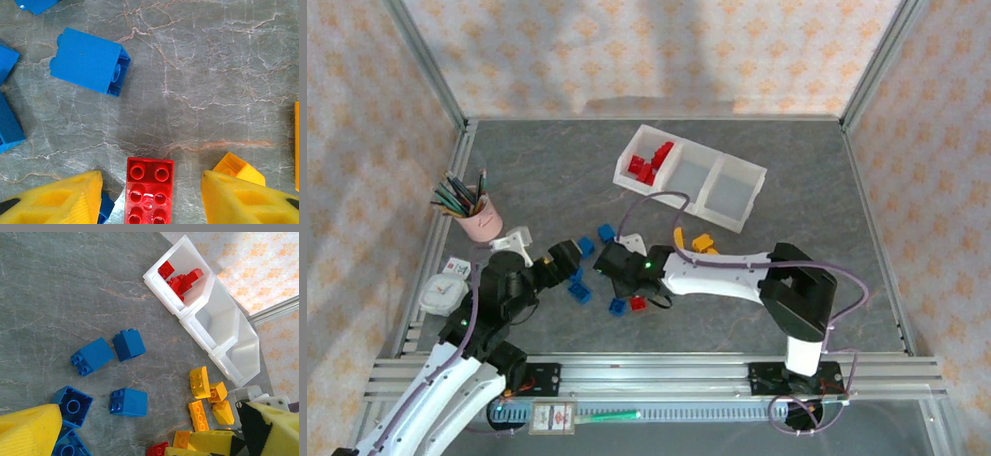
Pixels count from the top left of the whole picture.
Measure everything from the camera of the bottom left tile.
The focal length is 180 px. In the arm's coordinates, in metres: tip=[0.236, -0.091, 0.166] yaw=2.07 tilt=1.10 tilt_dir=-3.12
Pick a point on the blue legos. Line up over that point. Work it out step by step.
Blue legos: at (128, 400)
Spot straight below the gripper: (66, 422)
Gap right in the image ≈ 0.077 m
Gap up in the image ≈ 0.030 m
Image right, in the arm's axes = (cos(yaw), sin(yaw)) = (cos(2.07), sin(2.07)) = (-0.479, 0.878)
Image up, in the arm's axes = (-sin(yaw), cos(yaw)) = (-0.878, -0.479)
Move = gap right × image right + gap up × image up = 0.077 × (-0.479, 0.878) + 0.030 × (-0.878, -0.479) = (-0.063, 0.053) m
New position = tip + move = (0.236, -0.091) + (-0.063, 0.053) = (0.173, -0.038) m
Length of the move = √((-0.063)² + 0.053²) = 0.082 m
Already lined up (within 0.02 m)? 0.082 ≥ 0.02, so no
